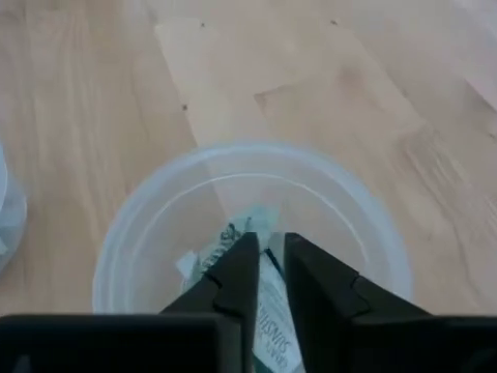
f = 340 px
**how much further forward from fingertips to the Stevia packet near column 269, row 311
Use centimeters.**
roughly 1.8 centimetres

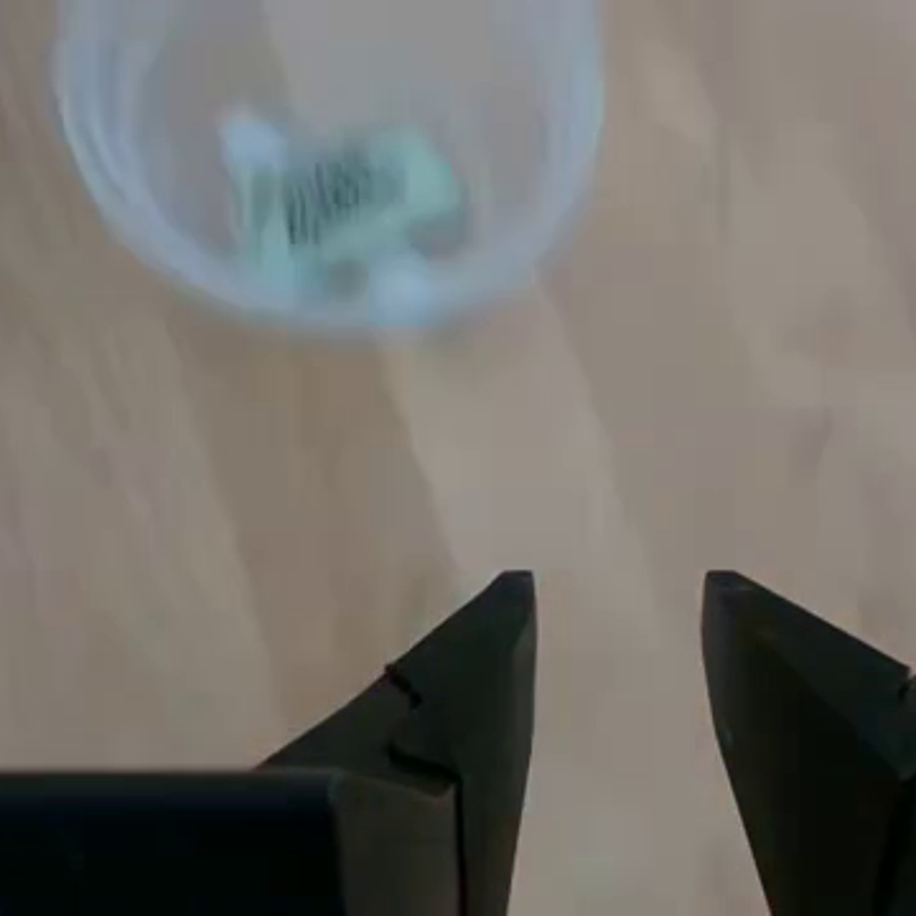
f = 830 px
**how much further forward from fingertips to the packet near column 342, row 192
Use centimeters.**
roughly 12.4 centimetres

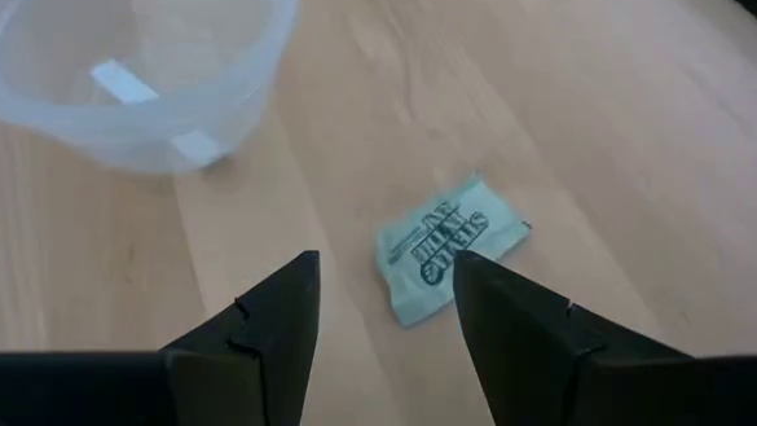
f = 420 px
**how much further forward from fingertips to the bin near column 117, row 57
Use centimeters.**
roughly 9.7 centimetres

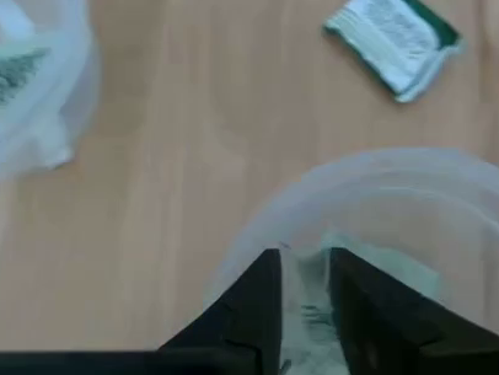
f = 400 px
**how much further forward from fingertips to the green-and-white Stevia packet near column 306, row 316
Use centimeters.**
roughly 2.3 centimetres

